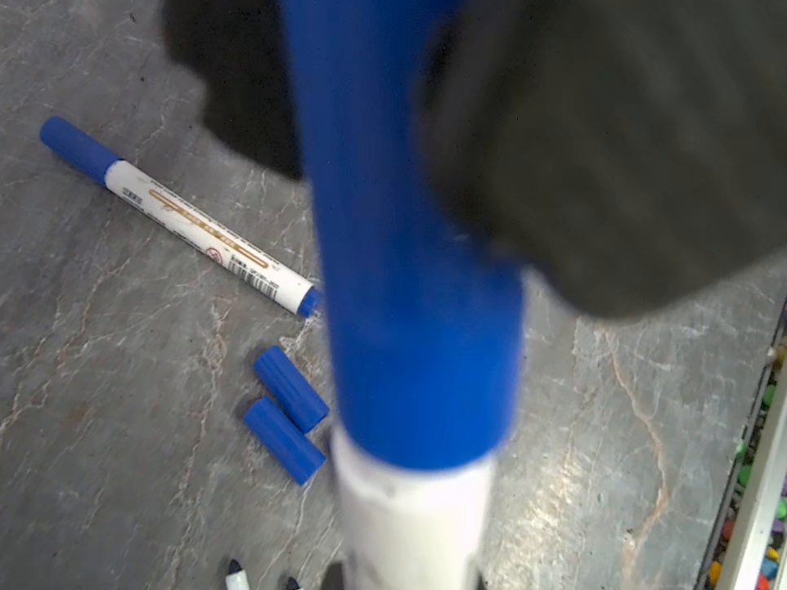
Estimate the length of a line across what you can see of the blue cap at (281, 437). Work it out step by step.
Real span ≈ 3.4 cm
Endpoints: (252, 404), (314, 473)
Apparent span = sqrt((314 - 252)^2 + (473 - 404)^2) = 93 px
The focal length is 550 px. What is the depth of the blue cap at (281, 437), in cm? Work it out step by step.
Distance = focal length * real span / apparent span = 550 * 3.4 / 93 = 20.1 cm
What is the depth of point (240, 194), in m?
0.255
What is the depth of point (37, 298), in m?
0.224
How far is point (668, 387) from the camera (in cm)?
26.3
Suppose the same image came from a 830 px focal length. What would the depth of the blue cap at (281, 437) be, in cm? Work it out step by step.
Distance = focal length * real span / apparent span = 830 * 3.4 / 93 = 30.3 cm
